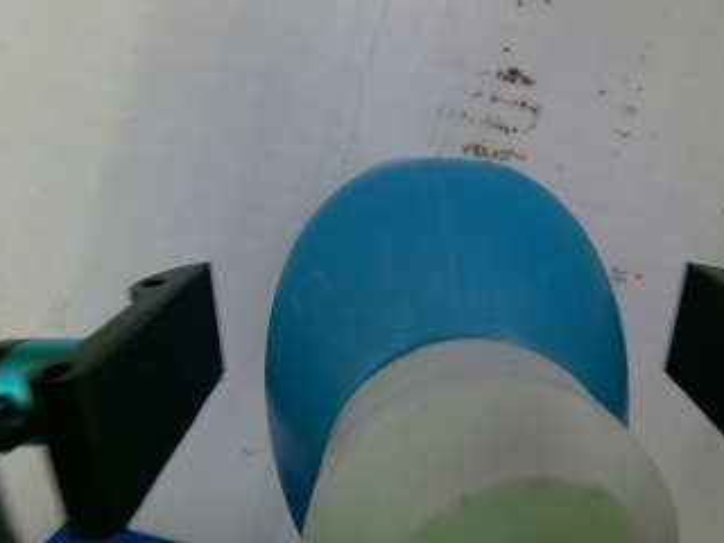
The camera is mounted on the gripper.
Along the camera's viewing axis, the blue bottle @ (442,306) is 58 millimeters out.
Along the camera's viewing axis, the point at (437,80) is 211 millimeters out.
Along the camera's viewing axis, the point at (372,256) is 63 millimeters out.
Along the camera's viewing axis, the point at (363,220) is 66 millimeters out.
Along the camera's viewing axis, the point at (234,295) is 234 millimeters out.
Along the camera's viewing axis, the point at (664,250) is 218 millimeters out.
